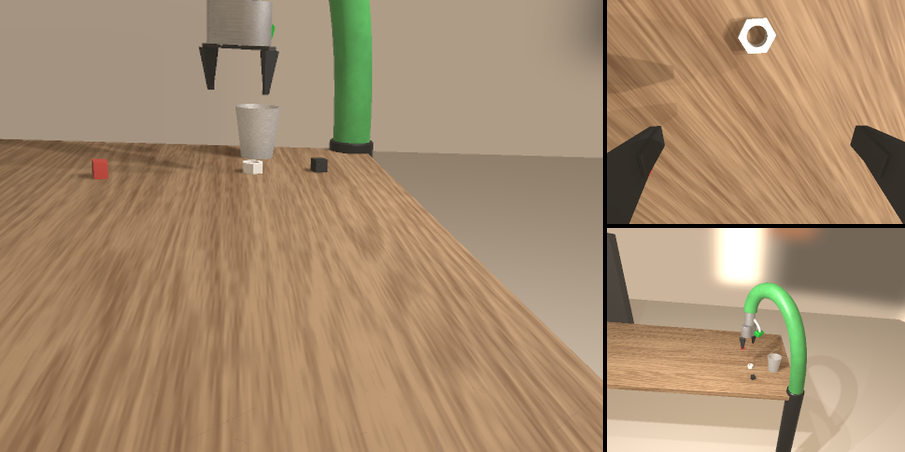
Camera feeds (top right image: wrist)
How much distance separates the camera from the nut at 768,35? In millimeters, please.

188 mm.

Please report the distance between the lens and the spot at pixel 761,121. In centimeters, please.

25.2 cm.

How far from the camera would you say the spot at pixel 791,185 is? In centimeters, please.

31.1 cm.

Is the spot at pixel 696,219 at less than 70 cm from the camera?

Yes.

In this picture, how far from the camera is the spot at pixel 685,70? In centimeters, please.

21.3 cm.

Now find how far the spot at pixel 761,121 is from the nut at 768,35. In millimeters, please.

107 mm.

